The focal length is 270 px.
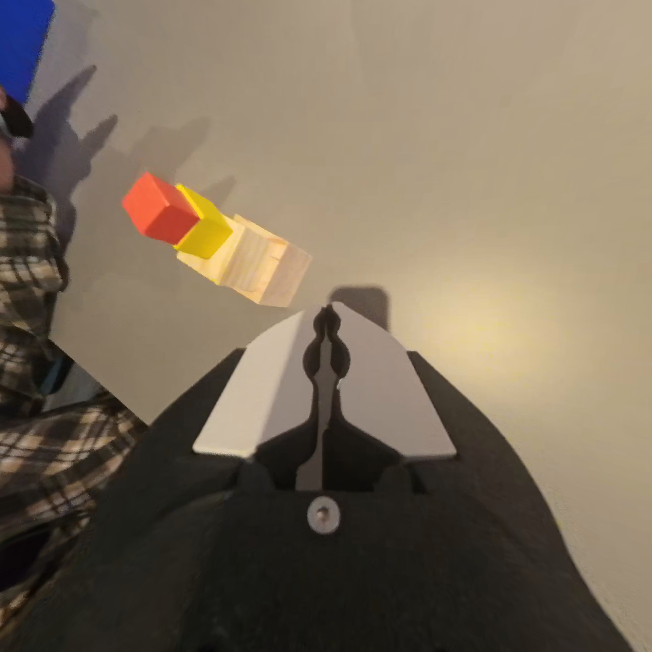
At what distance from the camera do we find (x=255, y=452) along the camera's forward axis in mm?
63

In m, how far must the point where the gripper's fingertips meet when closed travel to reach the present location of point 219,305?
0.169

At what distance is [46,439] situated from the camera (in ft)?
1.027

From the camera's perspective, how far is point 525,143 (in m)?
0.191

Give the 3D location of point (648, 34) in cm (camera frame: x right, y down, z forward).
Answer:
(20.1, -18.1, 17.0)

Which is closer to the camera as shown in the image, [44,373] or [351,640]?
[351,640]

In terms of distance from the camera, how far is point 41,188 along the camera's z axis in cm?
31.8

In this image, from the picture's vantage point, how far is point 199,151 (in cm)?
27.8

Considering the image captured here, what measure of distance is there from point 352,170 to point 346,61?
91mm

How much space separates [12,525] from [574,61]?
23.39 inches

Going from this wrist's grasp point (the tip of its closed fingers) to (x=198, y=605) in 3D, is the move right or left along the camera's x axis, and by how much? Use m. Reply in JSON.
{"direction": "left", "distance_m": 0.018}

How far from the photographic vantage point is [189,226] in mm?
140

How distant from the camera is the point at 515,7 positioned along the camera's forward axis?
0.192 meters

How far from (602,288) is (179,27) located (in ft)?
1.470

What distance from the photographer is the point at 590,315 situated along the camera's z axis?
0.181m

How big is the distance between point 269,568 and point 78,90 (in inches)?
20.44

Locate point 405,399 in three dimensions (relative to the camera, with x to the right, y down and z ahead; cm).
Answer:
(2.2, 2.1, 7.7)

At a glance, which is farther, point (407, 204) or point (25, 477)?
point (25, 477)

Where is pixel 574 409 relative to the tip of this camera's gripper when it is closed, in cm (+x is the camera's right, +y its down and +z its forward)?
(16.8, 6.6, 4.1)

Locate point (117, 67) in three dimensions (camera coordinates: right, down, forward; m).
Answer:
(-0.235, -0.292, 0.309)

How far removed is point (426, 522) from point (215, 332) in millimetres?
263

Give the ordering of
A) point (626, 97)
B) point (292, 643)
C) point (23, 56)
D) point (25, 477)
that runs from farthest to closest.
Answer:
point (23, 56) → point (25, 477) → point (626, 97) → point (292, 643)

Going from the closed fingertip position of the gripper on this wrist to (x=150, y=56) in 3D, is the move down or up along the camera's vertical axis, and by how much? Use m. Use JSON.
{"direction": "up", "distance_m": 0.281}

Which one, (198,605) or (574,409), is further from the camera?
(574,409)

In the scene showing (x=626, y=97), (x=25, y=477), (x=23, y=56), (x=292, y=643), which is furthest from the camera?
(x=23, y=56)

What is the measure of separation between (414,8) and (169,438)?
328 millimetres

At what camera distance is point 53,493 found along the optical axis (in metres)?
0.287
